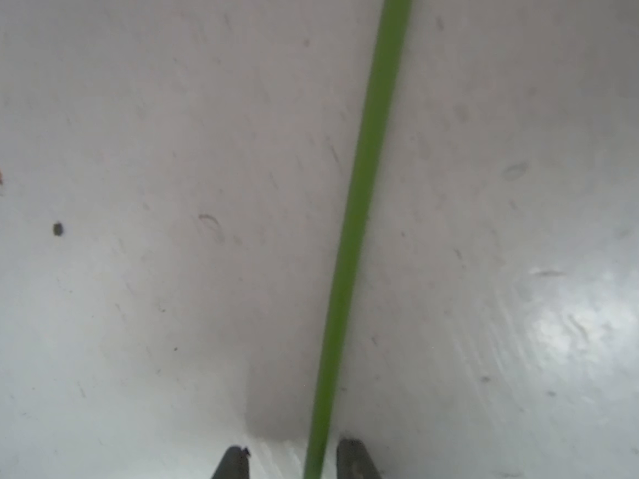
Identify the one closer to the camera: the green stem at (362, 199) or pixel (34, 465). That would be the green stem at (362, 199).
Camera-to-pixel (193, 32) range? Looks like 79 mm.
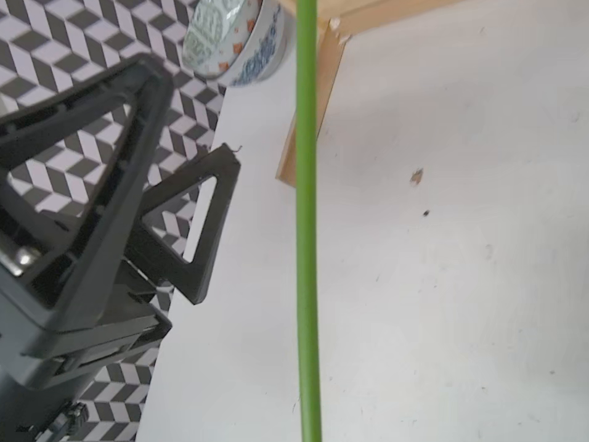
Identify the one closer to the camera: pixel (38, 302) or pixel (484, 281). That would be pixel (38, 302).
Camera-to-pixel (544, 11) range? Looks like 255 mm.
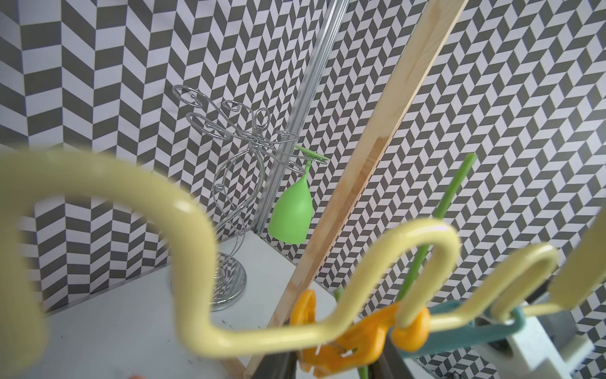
Identify the one closer to the camera: the orange clothespin at (358, 340) or the wavy bar at (183, 210). That would be the wavy bar.
Camera-to-pixel (289, 161) range? Looks like 630 mm.
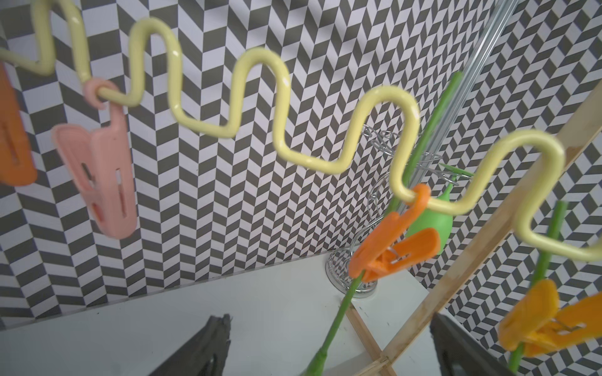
Identify the one closer to the camera: pixel (396, 51) or pixel (74, 251). That would be pixel (74, 251).
Camera-to-pixel (234, 271) range? Looks like 471 mm.
